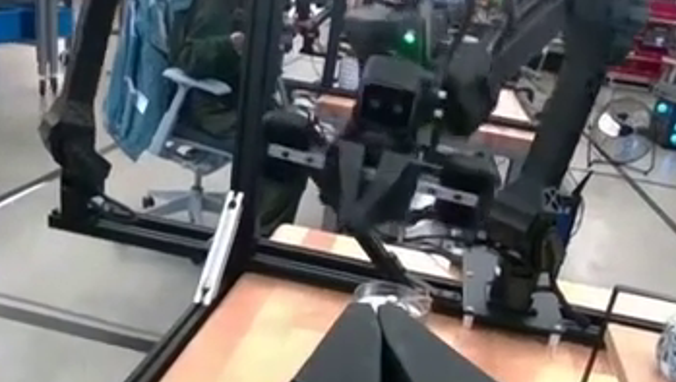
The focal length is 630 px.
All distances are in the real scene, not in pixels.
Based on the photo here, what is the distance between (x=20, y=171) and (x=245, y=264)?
114.87 inches

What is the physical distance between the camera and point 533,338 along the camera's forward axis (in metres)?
0.775

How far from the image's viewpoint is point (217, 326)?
70.2 cm

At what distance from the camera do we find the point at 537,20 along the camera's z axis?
64.4 cm

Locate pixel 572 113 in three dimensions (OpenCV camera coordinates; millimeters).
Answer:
(267, -88, 730)

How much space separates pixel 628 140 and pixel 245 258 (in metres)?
5.427

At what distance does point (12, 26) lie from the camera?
4.495 m

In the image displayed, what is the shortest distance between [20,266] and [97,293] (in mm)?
366

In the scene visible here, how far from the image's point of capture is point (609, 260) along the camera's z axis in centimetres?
342.6

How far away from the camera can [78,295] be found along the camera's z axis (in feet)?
7.320

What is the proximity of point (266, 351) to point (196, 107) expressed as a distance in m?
1.578

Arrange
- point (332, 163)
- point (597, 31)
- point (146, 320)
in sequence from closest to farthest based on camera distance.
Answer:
point (332, 163)
point (597, 31)
point (146, 320)

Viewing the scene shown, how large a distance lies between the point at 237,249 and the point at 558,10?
0.466m

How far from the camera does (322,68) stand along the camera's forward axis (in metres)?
2.291

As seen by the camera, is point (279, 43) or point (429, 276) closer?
point (279, 43)

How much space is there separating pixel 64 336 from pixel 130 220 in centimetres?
131.7

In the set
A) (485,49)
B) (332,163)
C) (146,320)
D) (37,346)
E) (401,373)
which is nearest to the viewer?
(401,373)

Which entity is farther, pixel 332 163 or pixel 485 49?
pixel 485 49

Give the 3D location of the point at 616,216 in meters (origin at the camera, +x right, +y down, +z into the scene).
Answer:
(1.823, 0.168, 4.157)

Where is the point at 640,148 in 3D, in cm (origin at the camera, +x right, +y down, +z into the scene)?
(262.5, -36.6, 555.7)

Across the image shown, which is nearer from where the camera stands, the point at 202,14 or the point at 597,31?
the point at 597,31

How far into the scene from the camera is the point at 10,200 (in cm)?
293.9

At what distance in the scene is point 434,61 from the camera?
542 millimetres
